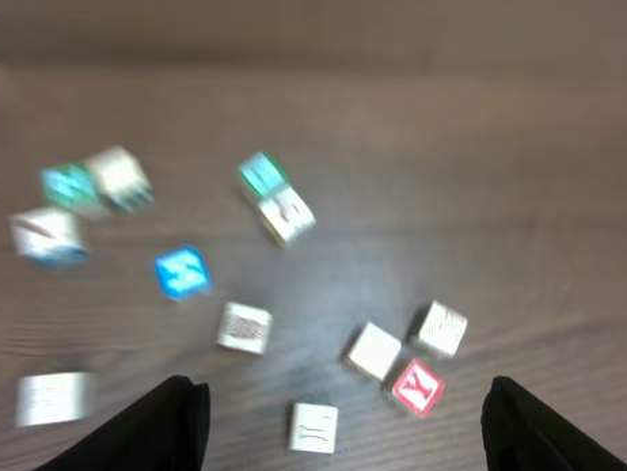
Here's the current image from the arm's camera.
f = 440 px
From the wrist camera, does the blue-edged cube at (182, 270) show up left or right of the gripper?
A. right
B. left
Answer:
B
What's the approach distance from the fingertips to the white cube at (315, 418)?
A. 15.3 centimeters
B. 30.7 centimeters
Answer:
A
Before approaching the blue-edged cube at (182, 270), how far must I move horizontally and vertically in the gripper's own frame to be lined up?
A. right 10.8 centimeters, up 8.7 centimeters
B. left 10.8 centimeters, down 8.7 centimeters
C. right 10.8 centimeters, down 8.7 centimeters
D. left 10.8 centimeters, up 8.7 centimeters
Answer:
B
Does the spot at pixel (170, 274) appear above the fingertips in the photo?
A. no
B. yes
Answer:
B
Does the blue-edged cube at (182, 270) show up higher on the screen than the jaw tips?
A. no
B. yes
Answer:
B
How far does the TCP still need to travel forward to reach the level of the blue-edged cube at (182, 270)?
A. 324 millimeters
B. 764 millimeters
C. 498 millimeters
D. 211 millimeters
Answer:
D
